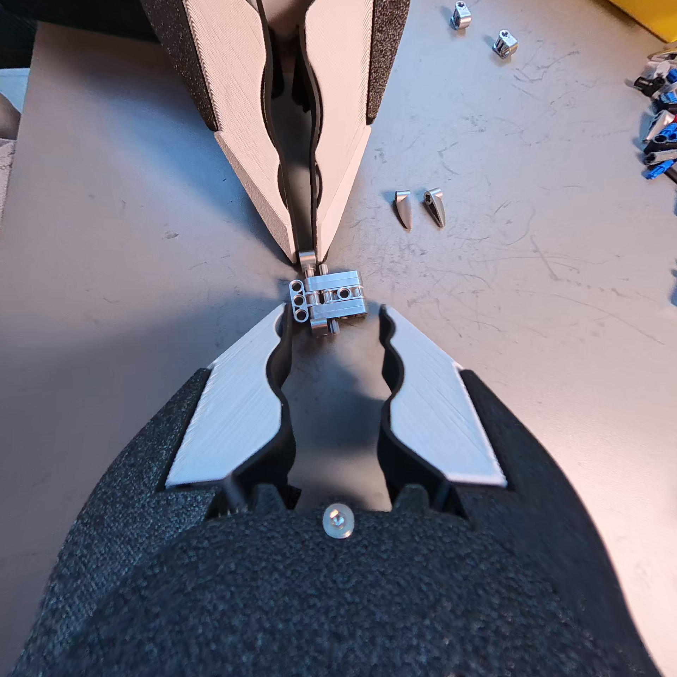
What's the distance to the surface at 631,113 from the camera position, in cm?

Roughly 19.5 cm.

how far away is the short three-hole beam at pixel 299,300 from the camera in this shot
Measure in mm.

It's roughly 150 mm from the lens.

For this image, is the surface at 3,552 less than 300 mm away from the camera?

Yes

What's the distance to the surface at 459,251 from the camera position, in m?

The depth is 0.167 m.

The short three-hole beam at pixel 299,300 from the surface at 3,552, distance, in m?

I'd say 0.171 m.

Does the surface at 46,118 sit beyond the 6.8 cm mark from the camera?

Yes

